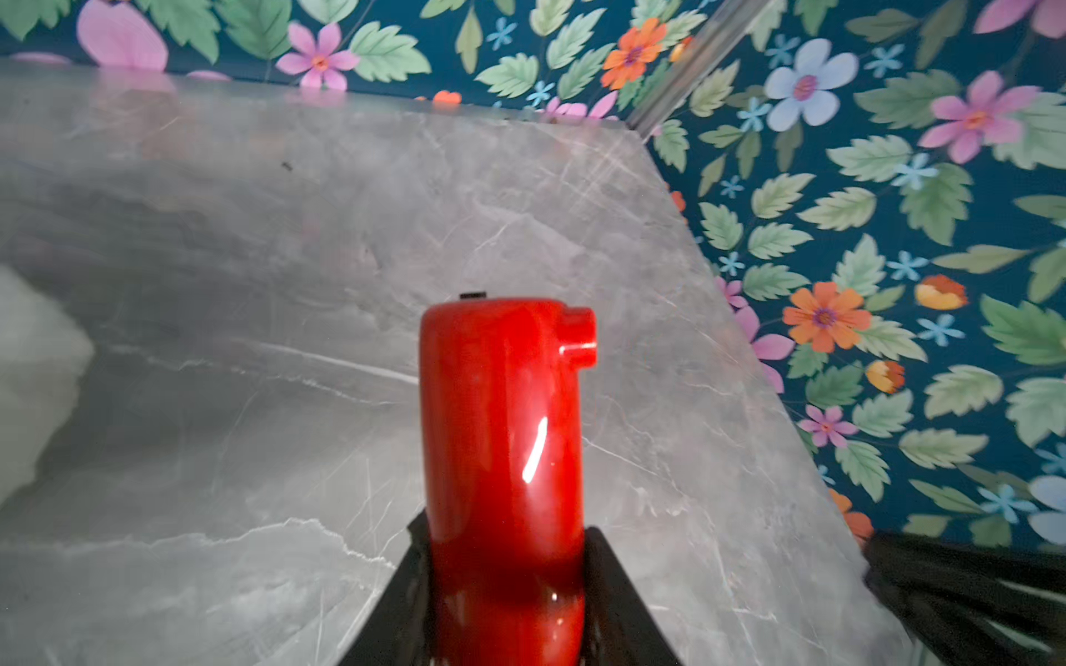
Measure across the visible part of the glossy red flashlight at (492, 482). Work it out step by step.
Physical span ~ 3.0 cm
Endpoints: (426, 482), (581, 482)
Span in the image = 581 - 426 = 155 px
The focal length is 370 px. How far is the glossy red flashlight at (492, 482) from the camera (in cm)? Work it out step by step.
Distance from the camera = focal length * physical span / span in the image = 370 * 3.0 / 155 = 7.2 cm
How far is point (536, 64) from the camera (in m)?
0.425
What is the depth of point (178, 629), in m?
0.169
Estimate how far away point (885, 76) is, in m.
0.391
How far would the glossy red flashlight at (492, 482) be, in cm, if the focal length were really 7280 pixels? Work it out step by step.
Distance from the camera = focal length * physical span / span in the image = 7280 * 3.0 / 155 = 140.9 cm
